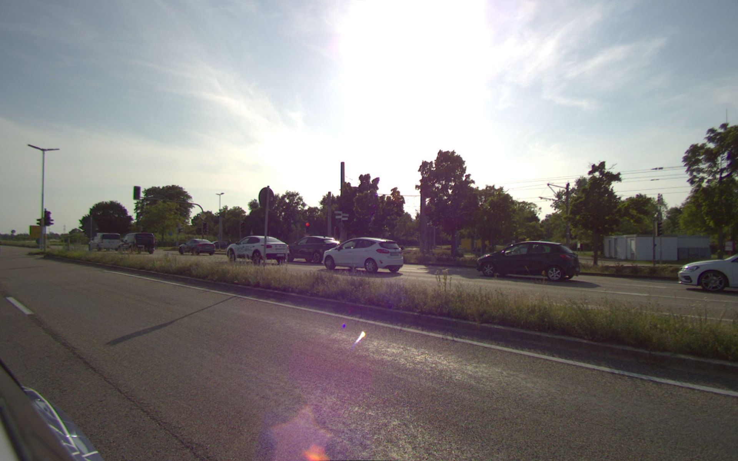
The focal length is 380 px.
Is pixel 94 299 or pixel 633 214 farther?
pixel 633 214

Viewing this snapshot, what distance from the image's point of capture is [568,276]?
1356 centimetres

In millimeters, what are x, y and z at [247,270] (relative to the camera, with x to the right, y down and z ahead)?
(-3193, 1106, 10594)

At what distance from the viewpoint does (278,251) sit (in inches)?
805

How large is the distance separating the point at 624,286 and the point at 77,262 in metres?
24.5

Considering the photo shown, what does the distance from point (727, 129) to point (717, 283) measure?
8782mm

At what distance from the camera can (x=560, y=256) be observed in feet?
45.3

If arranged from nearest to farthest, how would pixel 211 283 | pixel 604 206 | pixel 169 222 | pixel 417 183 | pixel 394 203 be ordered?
pixel 211 283
pixel 604 206
pixel 394 203
pixel 417 183
pixel 169 222

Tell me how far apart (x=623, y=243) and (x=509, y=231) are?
1219 inches

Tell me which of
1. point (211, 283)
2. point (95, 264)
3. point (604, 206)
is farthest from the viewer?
point (604, 206)

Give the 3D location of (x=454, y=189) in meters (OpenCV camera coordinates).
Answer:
(6.94, -2.93, 29.16)

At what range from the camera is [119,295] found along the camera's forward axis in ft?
30.0

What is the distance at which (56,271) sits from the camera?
1500cm

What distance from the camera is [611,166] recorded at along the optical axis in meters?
22.1

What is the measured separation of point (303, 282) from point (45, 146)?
112 feet

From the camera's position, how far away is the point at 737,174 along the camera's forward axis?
15.9 metres

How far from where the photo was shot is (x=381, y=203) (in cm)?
3001

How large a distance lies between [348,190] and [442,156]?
1243 cm

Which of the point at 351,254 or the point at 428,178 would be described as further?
the point at 428,178

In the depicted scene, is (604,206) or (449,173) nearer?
(604,206)

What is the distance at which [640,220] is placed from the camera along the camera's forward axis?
72.2ft

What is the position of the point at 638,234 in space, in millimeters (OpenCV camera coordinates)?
(29352, 537, 40876)

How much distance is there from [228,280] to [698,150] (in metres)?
20.5
